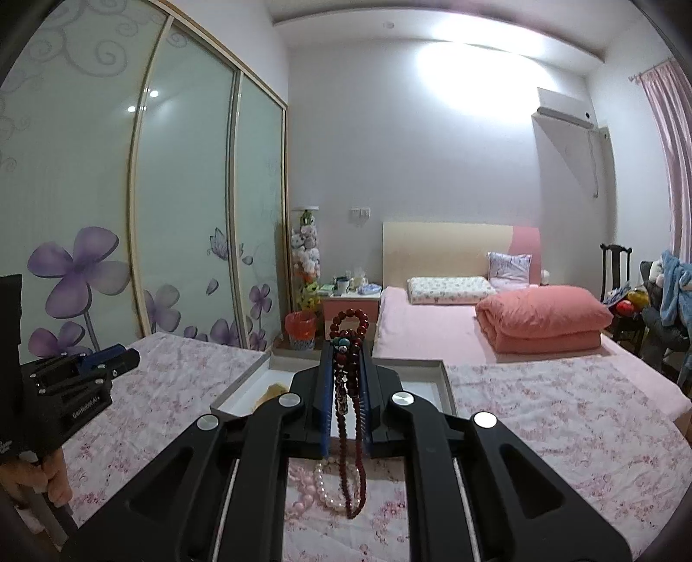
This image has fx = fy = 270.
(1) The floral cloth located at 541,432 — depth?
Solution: approximately 245 mm
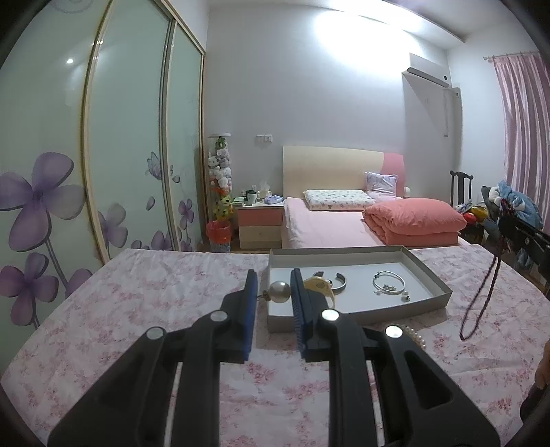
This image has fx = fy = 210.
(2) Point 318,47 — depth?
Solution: approximately 1765 mm
